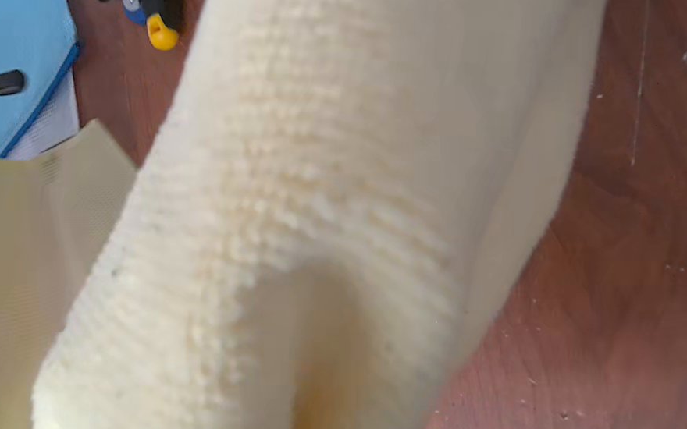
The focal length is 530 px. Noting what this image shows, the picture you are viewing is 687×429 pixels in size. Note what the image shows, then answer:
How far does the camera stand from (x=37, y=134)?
45.0 cm

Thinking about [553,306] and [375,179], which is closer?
[375,179]

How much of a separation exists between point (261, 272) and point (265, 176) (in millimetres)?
10

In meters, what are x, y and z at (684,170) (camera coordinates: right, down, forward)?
(0.138, -0.016, 0.253)

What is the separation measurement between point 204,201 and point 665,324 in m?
0.250

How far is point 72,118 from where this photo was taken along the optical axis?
427mm

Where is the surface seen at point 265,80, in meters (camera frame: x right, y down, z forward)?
(-0.009, -0.014, 0.061)

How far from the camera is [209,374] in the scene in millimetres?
58

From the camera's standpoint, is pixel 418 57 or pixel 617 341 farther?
pixel 617 341

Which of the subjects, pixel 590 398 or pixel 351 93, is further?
pixel 590 398

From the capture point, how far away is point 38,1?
442 mm

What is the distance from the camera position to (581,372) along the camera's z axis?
0.267m

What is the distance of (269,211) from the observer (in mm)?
59

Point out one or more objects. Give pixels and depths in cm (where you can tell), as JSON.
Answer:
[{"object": "bag", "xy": [1, 273]}, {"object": "cream cloth", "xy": [324, 190], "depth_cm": 6.0}]

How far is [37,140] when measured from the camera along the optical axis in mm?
450

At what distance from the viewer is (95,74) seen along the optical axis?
416mm

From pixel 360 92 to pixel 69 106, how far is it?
449mm

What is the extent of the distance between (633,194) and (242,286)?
0.243 meters
